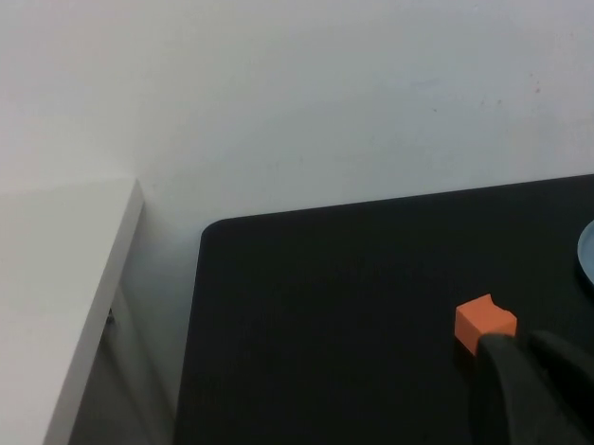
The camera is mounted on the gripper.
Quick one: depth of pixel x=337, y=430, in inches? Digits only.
18.7
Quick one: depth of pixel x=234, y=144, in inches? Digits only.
27.4
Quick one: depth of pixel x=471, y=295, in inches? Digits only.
23.1
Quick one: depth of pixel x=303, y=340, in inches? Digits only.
22.1
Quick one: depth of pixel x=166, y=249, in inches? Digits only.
30.8
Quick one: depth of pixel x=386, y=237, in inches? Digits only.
27.0
